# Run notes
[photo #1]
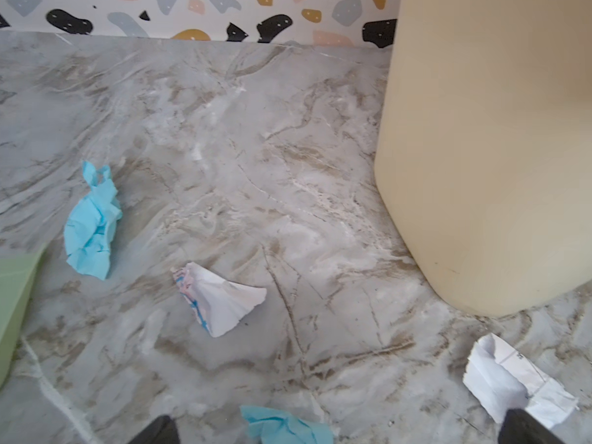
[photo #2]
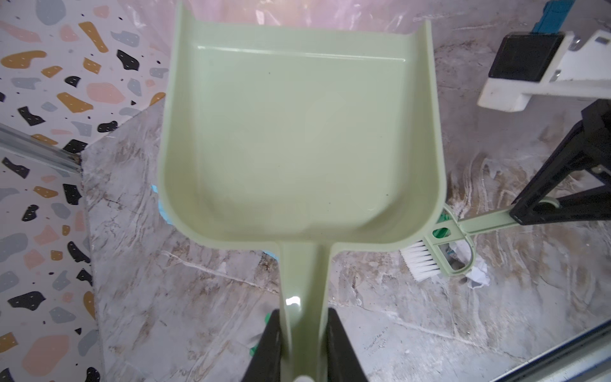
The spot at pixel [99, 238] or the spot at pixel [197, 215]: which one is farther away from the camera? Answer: The spot at pixel [99, 238]
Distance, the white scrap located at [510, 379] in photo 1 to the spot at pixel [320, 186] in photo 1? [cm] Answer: ~20.8 cm
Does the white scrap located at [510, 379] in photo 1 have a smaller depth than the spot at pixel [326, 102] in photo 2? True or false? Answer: False
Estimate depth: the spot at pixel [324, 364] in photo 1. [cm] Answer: ~22.3 cm
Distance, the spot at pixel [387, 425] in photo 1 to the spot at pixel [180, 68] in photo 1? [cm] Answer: ~40.5 cm
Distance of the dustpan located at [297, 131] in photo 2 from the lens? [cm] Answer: ~11.4 cm
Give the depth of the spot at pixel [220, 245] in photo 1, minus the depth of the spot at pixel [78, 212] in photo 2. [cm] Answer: -24.6 cm
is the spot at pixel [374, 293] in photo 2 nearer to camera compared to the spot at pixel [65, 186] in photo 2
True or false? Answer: True
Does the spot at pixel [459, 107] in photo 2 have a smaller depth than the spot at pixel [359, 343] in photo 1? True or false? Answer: False
